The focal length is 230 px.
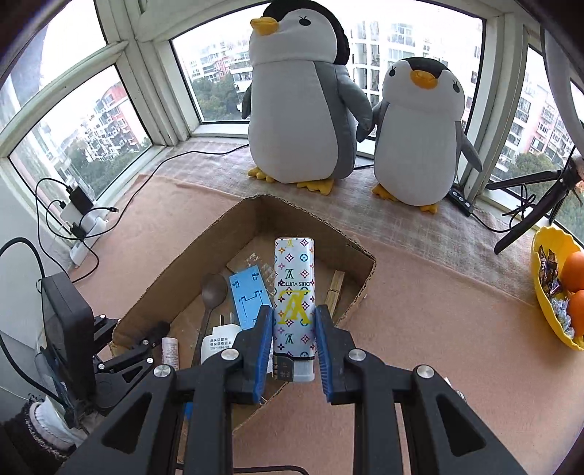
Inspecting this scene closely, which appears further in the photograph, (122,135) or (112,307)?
(122,135)

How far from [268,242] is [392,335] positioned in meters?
0.19

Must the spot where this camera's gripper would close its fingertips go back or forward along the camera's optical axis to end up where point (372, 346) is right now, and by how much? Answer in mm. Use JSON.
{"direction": "forward", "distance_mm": 81}

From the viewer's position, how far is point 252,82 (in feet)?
0.84

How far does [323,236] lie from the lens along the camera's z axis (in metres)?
0.23

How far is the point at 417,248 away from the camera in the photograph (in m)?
0.27

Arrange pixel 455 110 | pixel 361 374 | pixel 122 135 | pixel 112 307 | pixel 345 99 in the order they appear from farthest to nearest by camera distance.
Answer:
pixel 122 135
pixel 112 307
pixel 345 99
pixel 455 110
pixel 361 374

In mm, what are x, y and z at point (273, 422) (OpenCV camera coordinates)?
(-20, 170, 180)

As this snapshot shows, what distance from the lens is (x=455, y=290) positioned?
0.734ft

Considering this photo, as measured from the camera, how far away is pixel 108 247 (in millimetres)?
354

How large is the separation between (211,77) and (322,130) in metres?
0.38

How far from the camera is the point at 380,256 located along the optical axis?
0.870 feet

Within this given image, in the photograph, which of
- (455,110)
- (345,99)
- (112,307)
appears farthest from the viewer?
(112,307)

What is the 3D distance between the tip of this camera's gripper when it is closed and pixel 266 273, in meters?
0.14

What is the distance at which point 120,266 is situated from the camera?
0.32m

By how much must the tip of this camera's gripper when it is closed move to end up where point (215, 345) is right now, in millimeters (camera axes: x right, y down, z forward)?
(-68, 43, 45)

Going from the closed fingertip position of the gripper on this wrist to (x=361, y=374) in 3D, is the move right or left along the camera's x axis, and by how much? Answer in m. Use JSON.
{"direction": "right", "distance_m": 0.023}

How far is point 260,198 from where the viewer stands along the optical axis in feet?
0.86

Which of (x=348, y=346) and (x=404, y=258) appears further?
(x=404, y=258)

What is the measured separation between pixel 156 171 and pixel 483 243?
70.2 cm

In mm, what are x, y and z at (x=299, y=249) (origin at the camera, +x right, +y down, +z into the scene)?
(4, -3, 133)

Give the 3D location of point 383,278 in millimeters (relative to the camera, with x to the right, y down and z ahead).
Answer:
(106, 29, 249)

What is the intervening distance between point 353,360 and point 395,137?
26.9 cm

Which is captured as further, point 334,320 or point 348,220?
point 348,220

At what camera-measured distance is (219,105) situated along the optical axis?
1.533ft

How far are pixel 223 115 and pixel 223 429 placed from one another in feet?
2.06

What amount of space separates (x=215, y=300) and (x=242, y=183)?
0.22m
